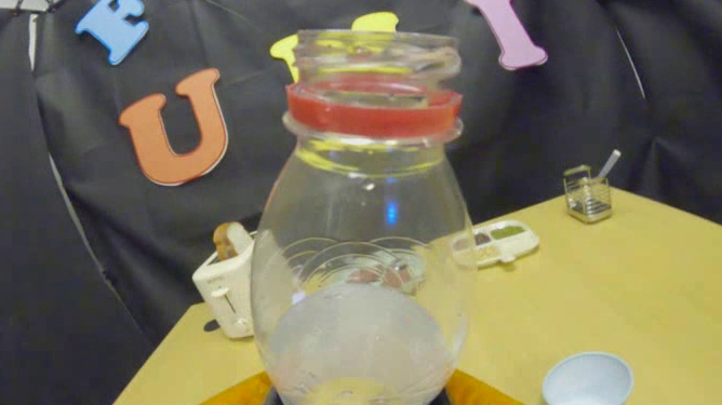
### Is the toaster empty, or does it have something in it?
The toaster has bread sticking out of its top.

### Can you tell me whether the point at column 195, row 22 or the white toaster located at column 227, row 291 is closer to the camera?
white toaster located at column 227, row 291

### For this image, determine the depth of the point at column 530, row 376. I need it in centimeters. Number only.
30.2

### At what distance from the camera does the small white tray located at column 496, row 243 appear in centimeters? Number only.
63.5

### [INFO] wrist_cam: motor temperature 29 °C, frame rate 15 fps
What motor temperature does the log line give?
29 °C

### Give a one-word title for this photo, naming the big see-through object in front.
Bottle

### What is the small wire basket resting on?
The yellow table

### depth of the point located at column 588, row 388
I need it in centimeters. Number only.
19.3

